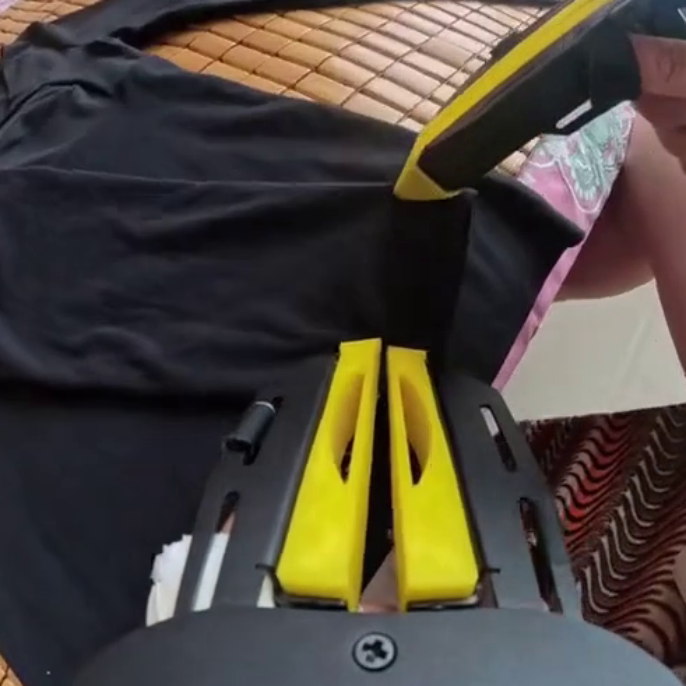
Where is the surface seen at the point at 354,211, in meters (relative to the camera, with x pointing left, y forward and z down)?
(-0.004, 0.152, -0.052)

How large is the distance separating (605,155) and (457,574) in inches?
9.67

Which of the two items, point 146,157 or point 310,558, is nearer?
point 310,558

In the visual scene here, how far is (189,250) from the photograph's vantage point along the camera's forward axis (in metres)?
0.150

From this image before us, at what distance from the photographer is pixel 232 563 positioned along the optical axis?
6.3 centimetres

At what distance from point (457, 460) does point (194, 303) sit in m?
0.110

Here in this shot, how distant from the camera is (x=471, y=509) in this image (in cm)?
7.0

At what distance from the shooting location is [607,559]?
18.4 cm

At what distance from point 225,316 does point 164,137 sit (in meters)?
0.106

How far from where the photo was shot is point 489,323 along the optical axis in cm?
15.0

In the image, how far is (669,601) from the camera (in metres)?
0.129

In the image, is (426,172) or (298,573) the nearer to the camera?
(298,573)

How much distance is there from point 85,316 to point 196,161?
0.273ft

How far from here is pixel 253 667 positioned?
4.4 cm

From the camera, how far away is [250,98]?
0.174m

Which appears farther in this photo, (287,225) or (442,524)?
(287,225)

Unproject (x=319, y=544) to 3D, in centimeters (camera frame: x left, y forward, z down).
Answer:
(0.5, 6.7, 3.6)

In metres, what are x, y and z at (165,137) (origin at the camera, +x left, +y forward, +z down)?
(0.090, 0.170, -0.100)

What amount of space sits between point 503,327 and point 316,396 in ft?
0.301

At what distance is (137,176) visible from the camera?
6.26 inches

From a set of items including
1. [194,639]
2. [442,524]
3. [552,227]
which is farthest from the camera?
[552,227]

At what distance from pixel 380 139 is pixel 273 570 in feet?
0.562

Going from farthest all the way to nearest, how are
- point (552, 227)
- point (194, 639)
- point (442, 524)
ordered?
point (552, 227)
point (442, 524)
point (194, 639)
